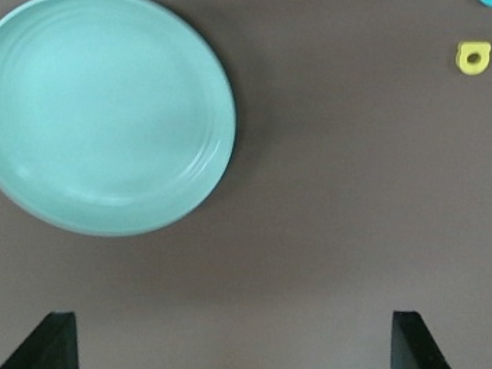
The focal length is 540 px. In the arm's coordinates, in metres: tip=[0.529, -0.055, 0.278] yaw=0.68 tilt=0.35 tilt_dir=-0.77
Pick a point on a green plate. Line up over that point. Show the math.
Green plate: at (99, 105)
Spot straight below the gripper: (239, 49)
Error right in the picture ≈ -0.110 m
Error up in the picture ≈ -0.040 m
Picture right, in the arm's axes = (cos(yaw), sin(yaw)) = (cos(0.68), sin(0.68)) = (0.778, 0.629)
Picture up, in the arm's axes = (-sin(yaw), cos(yaw)) = (-0.629, 0.778)
Move = error right * picture right + error up * picture up = -0.110 * (0.778, 0.629) + (-0.040) * (-0.629, 0.778) = (-0.060, -0.100) m
New position = tip + move = (0.529, -0.055) + (-0.060, -0.100) = (0.469, -0.155) m
Length of the move = sqrt((-0.060)^2 + (-0.100)^2) = 0.117 m
Lined up already (within 0.02 m)? 0.117 >= 0.02, so no
